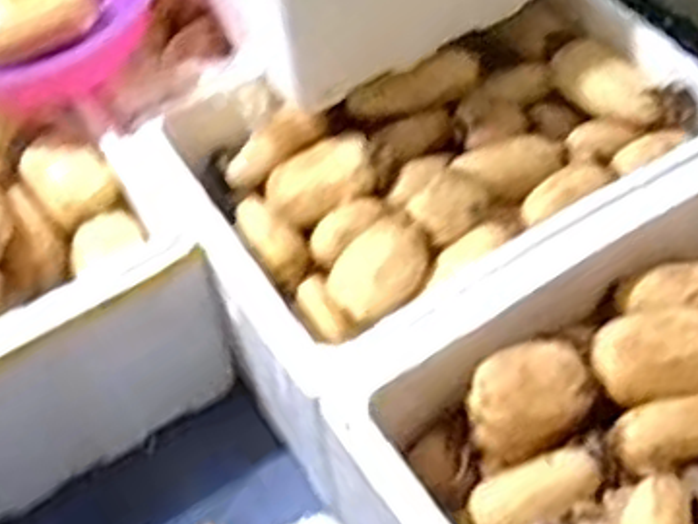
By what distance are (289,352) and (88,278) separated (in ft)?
0.944

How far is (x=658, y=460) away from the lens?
103.8 cm

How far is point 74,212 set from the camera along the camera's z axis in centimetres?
128.8

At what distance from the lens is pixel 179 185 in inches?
49.24

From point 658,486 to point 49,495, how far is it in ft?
2.303

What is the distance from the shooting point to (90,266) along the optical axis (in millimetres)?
1263

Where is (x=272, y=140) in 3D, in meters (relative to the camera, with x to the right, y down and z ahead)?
(-0.091, -0.144, 1.320)

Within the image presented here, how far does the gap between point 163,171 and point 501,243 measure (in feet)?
1.265

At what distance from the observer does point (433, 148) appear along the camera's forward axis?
1.392 m

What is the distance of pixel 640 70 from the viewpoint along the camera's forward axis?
1316 millimetres

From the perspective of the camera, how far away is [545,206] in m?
1.234

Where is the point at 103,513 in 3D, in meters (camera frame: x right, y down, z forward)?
(-0.295, 0.299, 1.362)

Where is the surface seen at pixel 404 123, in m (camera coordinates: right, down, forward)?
(0.067, -0.170, 1.369)

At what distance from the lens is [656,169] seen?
1.253 metres

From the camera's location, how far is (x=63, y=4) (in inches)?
53.57

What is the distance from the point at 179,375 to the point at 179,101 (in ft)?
1.097

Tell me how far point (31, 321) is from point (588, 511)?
61.6cm
